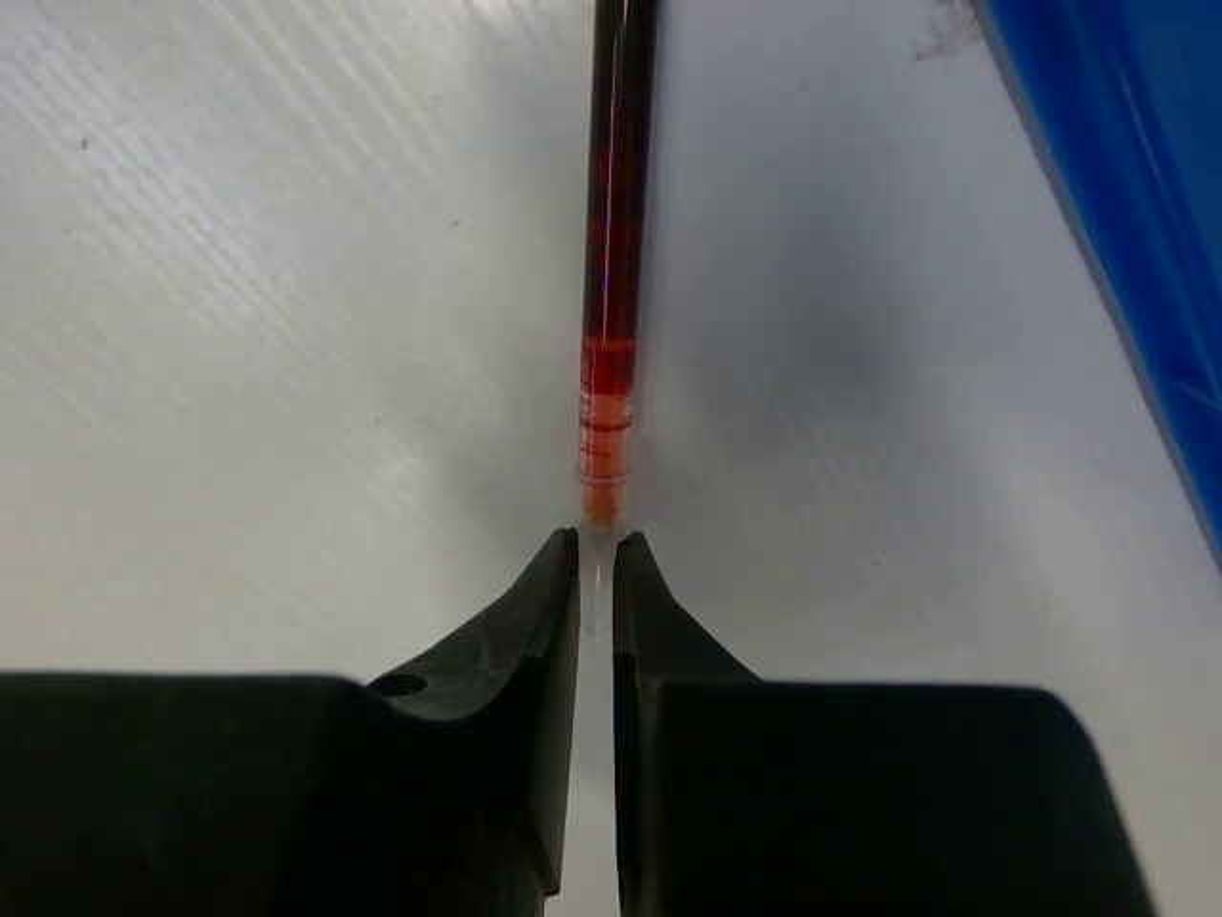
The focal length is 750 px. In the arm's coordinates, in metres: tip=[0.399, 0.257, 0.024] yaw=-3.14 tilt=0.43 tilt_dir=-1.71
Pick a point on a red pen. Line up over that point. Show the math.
Red pen: pixel (613, 247)
Spot straight below the gripper: (597, 532)
Error right in the image ~ 0.004 m
Error up in the image ~ 0.059 m
Image right, in the arm's axes = (cos(yaw), sin(yaw)) = (cos(-3.14), sin(-3.14)) = (-1.000, -0.002)
Image up, in the arm's axes = (-sin(yaw), cos(yaw)) = (0.002, -1.000)
Move = error right * image right + error up * image up = 0.004 * (-1.000, -0.002) + 0.059 * (0.002, -1.000) = (-0.004, -0.059) m
Goal = tip + move = (0.399, 0.257) + (-0.004, -0.059) = (0.395, 0.198) m
Length of the move = sqrt((-0.004)**2 + (-0.059)**2) = 0.059 m
Lined up to begin with (within 0.02 m)? 0.059 >= 0.02, so no
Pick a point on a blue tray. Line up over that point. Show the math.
Blue tray: pixel (1114, 77)
Spot straight below the gripper: (597, 532)
Error right in the image ~ 0.078 m
Error up in the image ~ 0.084 m
Image right, in the arm's axes = (cos(yaw), sin(yaw)) = (cos(-3.14), sin(-3.14)) = (-1.000, -0.002)
Image up, in the arm's axes = (-sin(yaw), cos(yaw)) = (0.002, -1.000)
Move = error right * image right + error up * image up = 0.078 * (-1.000, -0.002) + 0.084 * (0.002, -1.000) = (-0.078, -0.084) m
Goal = tip + move = (0.399, 0.257) + (-0.078, -0.084) = (0.321, 0.173) m
Length of the move = sqrt((-0.078)**2 + (-0.084)**2) = 0.115 m
Lined up to begin with (within 0.02 m)? 0.115 >= 0.02, so no
